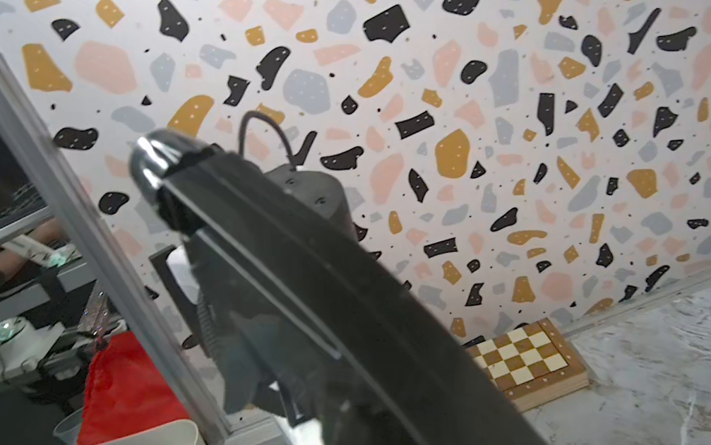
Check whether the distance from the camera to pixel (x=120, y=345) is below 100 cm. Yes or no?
yes
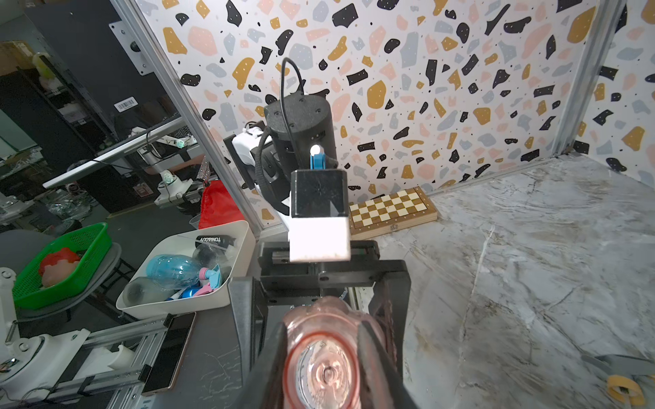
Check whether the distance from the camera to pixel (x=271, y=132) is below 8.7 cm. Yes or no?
no
